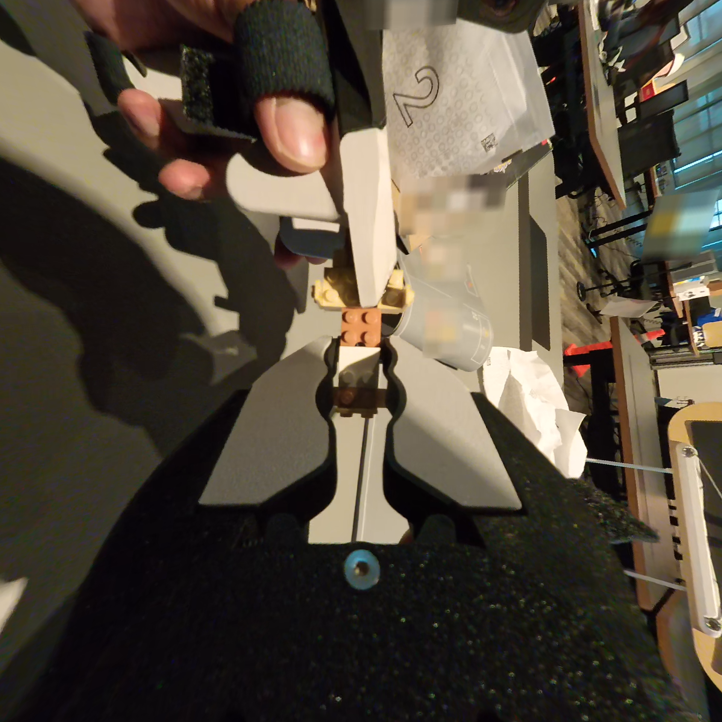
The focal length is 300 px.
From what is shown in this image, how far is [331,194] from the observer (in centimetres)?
10.6

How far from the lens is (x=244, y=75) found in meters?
0.091

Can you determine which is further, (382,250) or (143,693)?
(382,250)

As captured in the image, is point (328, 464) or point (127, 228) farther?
point (127, 228)

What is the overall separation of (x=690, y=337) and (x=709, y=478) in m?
5.543

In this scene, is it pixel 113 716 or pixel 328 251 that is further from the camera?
pixel 328 251

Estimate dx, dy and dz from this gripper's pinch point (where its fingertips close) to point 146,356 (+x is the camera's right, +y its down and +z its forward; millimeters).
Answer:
(-118, 7, 23)

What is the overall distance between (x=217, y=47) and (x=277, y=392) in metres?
0.136

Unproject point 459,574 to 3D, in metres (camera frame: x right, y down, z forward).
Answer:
(0.016, 0.035, 0.049)

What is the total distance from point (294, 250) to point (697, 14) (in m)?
7.863

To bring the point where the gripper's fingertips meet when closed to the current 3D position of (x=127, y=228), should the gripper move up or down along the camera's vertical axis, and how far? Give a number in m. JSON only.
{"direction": "up", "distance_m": 0.064}

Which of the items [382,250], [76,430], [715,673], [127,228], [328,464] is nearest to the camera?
[328,464]

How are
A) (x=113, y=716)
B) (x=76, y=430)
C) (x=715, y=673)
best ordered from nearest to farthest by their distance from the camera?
1. (x=113, y=716)
2. (x=76, y=430)
3. (x=715, y=673)

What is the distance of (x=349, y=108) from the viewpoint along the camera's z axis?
0.095 metres

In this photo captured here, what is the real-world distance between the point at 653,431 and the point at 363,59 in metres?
2.332

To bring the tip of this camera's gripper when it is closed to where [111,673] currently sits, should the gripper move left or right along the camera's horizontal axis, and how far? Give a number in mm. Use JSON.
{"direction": "left", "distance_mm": 32}

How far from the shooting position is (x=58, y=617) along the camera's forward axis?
0.440 ft

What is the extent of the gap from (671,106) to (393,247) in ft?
13.822

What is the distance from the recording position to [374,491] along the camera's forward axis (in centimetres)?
25.5

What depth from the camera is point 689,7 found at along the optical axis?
431.9 cm

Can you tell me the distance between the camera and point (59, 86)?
0.157 meters

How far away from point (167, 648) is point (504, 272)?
53.7cm

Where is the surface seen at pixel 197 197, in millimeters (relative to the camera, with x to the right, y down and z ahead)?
(-73, -73, 135)

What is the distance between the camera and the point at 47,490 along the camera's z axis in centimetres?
13.7

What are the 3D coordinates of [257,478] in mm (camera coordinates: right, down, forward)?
(-23, 26, 68)

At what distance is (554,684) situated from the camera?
0.128 ft

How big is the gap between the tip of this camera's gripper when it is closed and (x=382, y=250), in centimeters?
4.6
